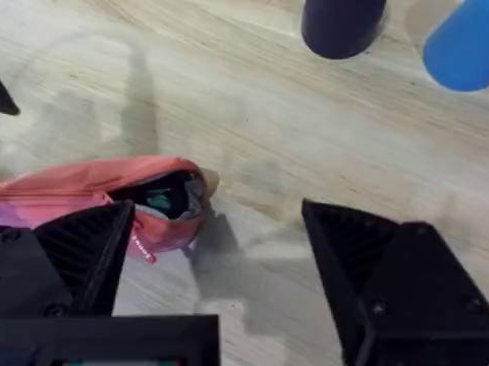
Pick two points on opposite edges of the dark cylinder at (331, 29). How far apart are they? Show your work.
True size: about 7.2 cm
Edge pixels: (302, 29), (379, 29)
Size in the image = 379 - 302 = 77 px
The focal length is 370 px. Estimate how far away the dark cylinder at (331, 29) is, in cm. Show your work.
Distance from the camera = focal length * true size / size in the image = 370 * 7.2 / 77 = 34.6 cm
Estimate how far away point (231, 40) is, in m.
0.40
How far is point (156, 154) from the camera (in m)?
0.40
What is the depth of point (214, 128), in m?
0.39
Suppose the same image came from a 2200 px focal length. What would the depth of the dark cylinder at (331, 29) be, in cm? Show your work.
Distance from the camera = focal length * true size / size in the image = 2200 * 7.2 / 77 = 205.7 cm
